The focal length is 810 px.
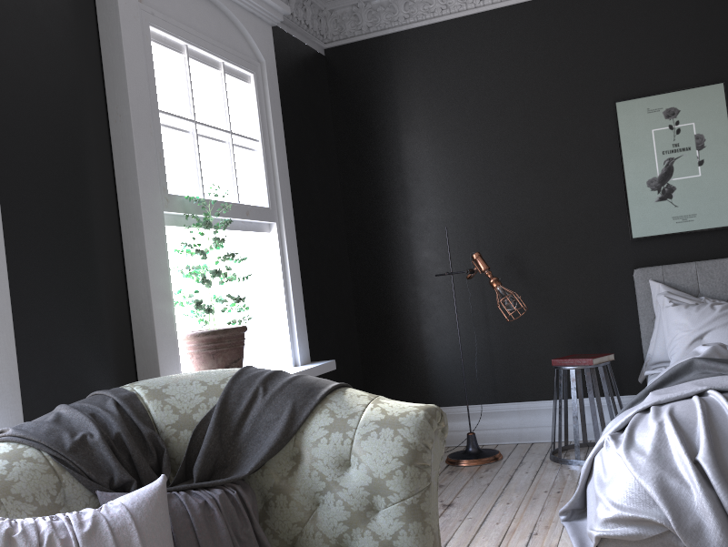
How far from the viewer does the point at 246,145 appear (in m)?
5.25

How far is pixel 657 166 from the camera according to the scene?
6.16m

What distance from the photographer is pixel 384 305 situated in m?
6.95

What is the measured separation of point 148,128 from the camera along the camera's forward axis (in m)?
4.10

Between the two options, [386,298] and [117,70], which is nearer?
[117,70]

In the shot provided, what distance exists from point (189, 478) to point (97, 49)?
2330 mm

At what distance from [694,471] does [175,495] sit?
7.26 ft

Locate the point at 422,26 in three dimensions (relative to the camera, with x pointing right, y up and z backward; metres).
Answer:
(0.49, 2.07, -6.80)

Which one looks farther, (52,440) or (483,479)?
(483,479)

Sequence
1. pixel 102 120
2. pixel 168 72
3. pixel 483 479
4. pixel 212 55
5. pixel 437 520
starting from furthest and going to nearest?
pixel 483 479 > pixel 212 55 > pixel 168 72 > pixel 102 120 > pixel 437 520

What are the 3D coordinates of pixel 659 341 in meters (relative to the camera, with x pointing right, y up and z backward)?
(2.13, -0.49, -5.86)

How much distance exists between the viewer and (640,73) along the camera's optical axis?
20.5 feet

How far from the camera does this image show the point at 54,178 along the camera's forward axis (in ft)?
11.8

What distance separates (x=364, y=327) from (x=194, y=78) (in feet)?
9.77

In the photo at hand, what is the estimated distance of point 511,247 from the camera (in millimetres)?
6580

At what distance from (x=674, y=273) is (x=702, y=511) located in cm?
296

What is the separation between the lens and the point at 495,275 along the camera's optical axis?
663 cm

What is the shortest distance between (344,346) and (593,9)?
131 inches

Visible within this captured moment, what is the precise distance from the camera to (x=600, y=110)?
6.34 m

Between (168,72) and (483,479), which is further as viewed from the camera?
(483,479)

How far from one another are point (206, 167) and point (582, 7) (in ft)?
11.2

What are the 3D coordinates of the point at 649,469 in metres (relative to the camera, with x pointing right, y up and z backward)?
(1.27, -0.87, -3.60)

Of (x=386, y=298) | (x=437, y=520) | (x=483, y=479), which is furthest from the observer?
(x=386, y=298)
